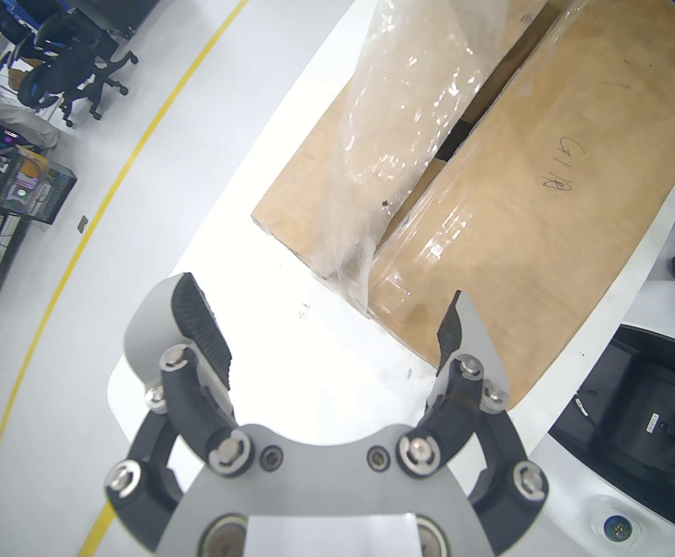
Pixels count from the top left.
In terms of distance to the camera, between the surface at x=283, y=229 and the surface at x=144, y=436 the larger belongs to the surface at x=283, y=229.
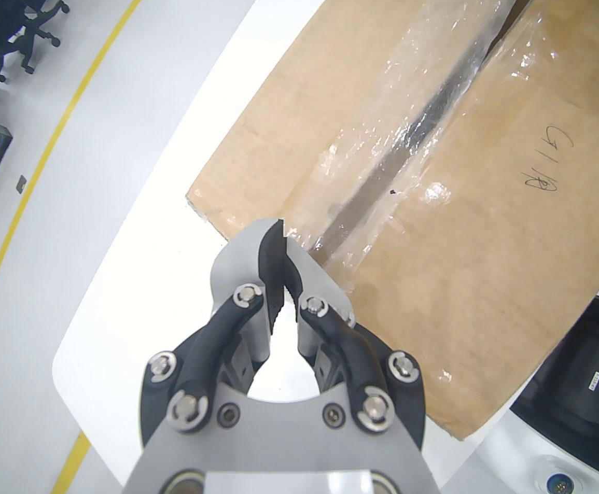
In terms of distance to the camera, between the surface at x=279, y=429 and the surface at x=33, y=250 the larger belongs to the surface at x=33, y=250.
